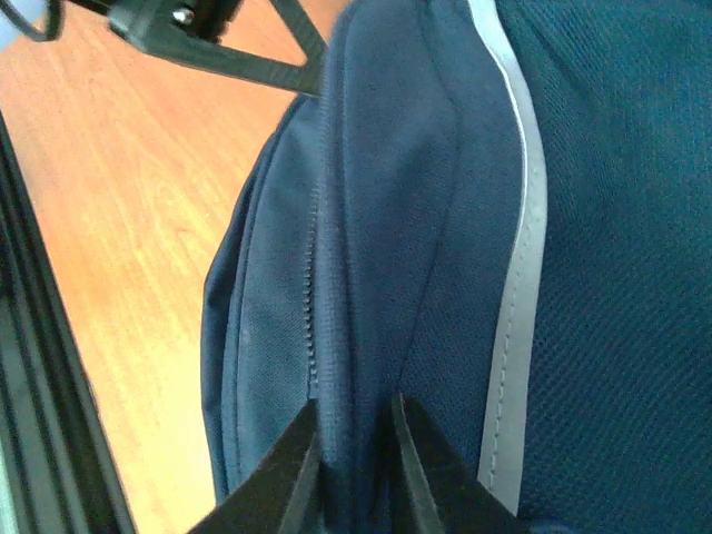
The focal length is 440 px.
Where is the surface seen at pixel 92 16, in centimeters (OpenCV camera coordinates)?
(-32.3, -30.7, 52.8)

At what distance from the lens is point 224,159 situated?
37.1 centimetres

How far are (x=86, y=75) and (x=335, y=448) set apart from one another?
1.890 feet

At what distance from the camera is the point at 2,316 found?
15.98 inches

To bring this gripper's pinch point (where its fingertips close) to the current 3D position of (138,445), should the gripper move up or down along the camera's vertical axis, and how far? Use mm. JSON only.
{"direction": "down", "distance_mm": 94}

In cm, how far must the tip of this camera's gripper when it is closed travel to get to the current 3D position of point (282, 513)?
4.5

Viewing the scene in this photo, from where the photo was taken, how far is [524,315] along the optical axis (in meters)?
0.14

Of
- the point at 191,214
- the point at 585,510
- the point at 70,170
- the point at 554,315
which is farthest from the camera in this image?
the point at 70,170

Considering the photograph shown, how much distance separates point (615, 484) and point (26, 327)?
1.509 feet

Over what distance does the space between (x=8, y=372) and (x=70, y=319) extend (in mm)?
77

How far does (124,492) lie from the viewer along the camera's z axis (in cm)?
30.1

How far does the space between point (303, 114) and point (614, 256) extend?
145 millimetres

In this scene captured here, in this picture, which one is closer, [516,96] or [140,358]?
[516,96]

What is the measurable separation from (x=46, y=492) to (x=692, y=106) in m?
0.45

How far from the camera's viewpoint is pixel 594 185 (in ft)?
0.50

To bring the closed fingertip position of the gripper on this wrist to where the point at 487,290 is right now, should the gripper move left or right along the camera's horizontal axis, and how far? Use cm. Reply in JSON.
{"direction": "right", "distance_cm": 4.1}

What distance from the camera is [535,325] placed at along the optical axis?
5.36 inches

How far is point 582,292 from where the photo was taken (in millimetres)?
139

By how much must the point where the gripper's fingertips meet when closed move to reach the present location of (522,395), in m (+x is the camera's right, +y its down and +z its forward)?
(0.048, 0.004, 0.032)

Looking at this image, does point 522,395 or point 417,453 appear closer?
point 417,453

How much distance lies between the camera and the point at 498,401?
127mm

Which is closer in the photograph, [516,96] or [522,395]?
[522,395]

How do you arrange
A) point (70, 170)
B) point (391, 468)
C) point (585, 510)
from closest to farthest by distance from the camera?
point (391, 468)
point (585, 510)
point (70, 170)

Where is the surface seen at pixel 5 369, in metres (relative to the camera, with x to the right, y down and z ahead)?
(-0.312, 0.092, 0.382)

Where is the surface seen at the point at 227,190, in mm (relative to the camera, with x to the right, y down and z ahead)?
(-106, -62, 357)

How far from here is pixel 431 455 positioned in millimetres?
64
